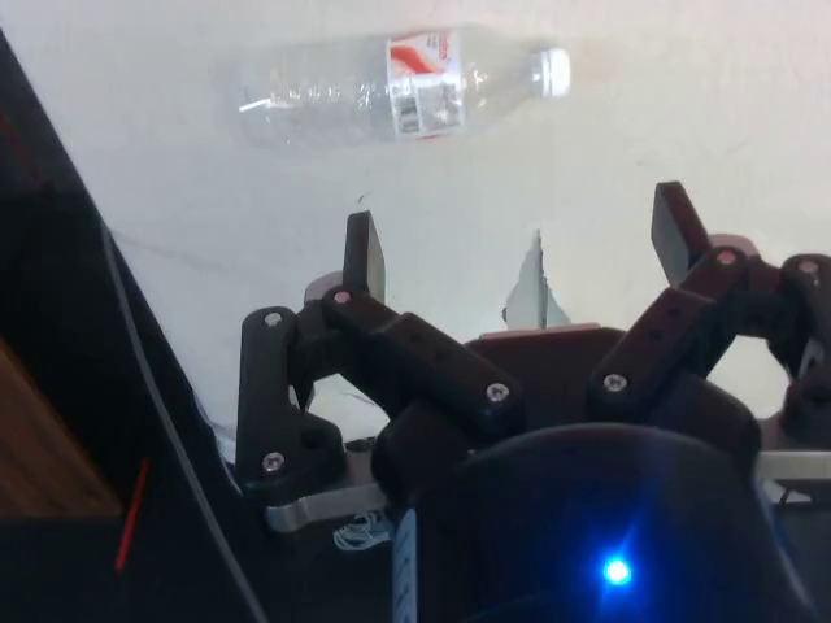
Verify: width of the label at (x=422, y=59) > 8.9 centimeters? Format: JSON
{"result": false}
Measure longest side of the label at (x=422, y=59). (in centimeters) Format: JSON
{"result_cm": 6.6}
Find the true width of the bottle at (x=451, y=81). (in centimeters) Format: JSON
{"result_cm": 6.6}
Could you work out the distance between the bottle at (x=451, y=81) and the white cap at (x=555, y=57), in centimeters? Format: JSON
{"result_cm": 7.2}
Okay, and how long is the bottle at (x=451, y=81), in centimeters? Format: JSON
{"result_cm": 24.4}
